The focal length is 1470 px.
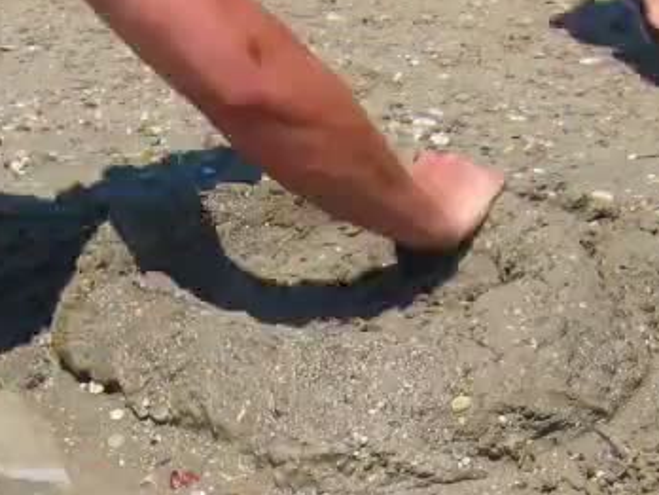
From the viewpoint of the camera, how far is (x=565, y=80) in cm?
354

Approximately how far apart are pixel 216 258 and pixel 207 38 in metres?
0.78

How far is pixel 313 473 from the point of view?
7.30ft

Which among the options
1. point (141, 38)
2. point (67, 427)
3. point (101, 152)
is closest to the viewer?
point (141, 38)

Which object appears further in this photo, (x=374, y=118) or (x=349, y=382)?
(x=374, y=118)

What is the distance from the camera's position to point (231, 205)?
9.38 feet

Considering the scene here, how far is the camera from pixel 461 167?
2618 mm

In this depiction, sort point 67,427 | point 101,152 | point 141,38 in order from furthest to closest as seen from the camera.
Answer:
1. point 101,152
2. point 67,427
3. point 141,38

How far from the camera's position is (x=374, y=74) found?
11.8ft

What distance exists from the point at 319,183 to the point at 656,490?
0.68 meters

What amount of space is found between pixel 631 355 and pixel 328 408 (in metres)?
0.51

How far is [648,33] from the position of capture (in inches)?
135

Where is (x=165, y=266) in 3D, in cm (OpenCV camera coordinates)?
(-30, 3, 272)

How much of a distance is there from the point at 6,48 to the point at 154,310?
66.8 inches

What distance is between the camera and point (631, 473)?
85.1 inches

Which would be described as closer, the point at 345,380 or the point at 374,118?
the point at 345,380

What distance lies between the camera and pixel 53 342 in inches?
104

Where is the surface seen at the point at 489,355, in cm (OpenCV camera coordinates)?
(25, 17, 232)

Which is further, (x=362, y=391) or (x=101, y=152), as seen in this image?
(x=101, y=152)

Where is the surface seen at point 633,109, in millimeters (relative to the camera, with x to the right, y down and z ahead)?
(689, -314, 3326)

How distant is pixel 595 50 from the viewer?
3706 mm

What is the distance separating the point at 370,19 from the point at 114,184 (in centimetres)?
122

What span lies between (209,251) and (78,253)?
24cm
